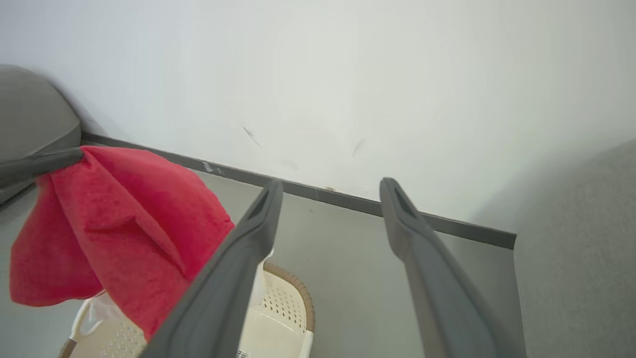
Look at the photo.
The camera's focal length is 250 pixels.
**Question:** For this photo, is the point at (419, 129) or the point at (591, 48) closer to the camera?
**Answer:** The point at (591, 48)

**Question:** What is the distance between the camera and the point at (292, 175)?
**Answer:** About 0.568 m

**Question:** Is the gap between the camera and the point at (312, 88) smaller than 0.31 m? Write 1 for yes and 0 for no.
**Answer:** 0

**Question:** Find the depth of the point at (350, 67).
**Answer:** About 0.355 m

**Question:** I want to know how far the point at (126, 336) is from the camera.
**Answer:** About 0.336 m

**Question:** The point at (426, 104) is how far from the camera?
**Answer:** About 0.345 m

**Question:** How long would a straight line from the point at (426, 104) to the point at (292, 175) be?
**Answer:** About 0.321 m

